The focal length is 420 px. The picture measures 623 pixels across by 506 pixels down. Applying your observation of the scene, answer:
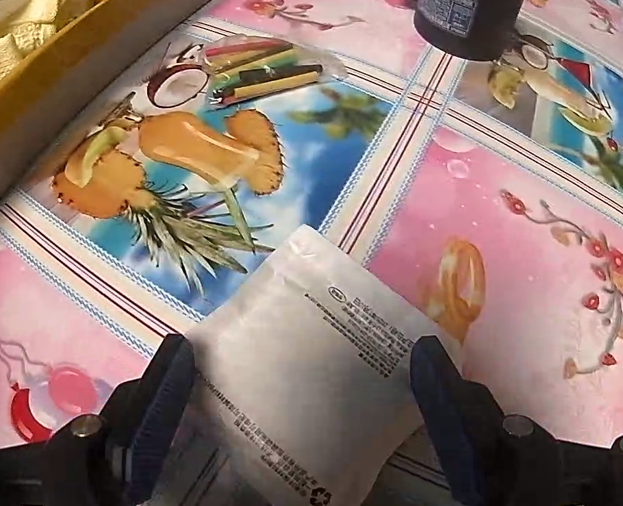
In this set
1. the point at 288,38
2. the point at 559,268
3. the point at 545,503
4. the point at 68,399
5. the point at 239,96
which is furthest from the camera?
the point at 288,38

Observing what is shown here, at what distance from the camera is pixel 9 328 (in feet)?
0.414

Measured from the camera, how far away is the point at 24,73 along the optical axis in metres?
0.127

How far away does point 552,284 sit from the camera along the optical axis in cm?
14.6

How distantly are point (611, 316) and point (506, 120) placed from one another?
105 mm

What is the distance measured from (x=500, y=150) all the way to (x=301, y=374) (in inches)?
5.17

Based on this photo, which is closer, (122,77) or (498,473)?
(498,473)

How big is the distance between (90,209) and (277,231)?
7.6 cm

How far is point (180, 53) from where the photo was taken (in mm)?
196

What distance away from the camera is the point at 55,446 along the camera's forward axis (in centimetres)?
6.5

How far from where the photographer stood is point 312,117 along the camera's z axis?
6.96 inches

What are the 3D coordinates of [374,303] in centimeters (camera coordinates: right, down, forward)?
(2.0, 1.7, 13.7)

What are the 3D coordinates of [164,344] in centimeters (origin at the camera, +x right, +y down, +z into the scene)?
(-4.0, 2.5, 10.9)

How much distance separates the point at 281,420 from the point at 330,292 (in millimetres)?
44

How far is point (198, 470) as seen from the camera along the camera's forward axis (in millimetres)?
112

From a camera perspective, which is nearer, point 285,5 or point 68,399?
point 68,399

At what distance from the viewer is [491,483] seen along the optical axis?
0.064 m

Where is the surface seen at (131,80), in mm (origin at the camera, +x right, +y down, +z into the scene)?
(-90, -86, 185)

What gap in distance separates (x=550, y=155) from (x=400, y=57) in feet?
0.299

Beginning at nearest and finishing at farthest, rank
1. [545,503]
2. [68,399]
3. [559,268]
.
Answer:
[545,503] → [68,399] → [559,268]

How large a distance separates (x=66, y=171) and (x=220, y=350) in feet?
0.348

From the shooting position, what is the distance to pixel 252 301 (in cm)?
13.6
